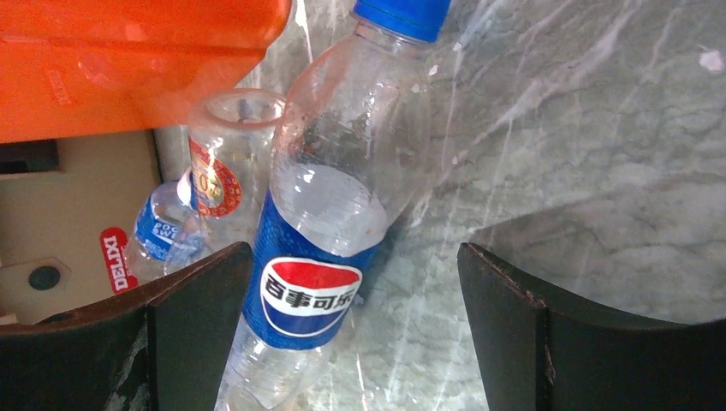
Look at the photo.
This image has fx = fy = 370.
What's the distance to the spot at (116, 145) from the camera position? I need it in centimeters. 40.7 cm
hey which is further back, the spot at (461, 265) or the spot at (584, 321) The spot at (461, 265)
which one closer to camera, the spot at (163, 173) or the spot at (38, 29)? The spot at (38, 29)
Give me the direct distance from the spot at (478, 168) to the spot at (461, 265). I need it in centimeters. 3.8 cm
